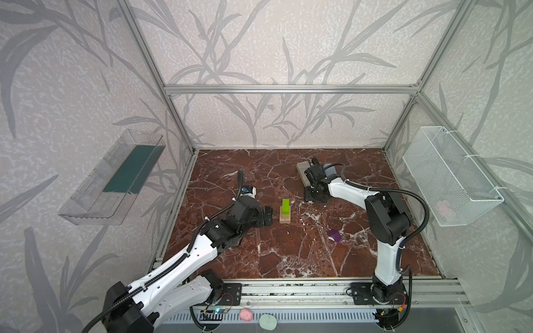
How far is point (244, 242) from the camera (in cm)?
88.0
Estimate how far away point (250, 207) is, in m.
0.581
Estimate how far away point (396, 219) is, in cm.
53.1
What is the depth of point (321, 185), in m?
0.737
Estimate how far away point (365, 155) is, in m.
1.214
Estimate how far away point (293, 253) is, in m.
0.851
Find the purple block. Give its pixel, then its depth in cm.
(334, 233), 88.9 cm
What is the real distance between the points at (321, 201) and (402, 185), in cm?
54.7
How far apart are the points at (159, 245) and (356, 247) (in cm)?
87.3
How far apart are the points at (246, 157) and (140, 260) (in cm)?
68.4
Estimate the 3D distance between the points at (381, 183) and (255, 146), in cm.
74.7
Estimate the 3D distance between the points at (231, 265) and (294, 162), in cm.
61.7
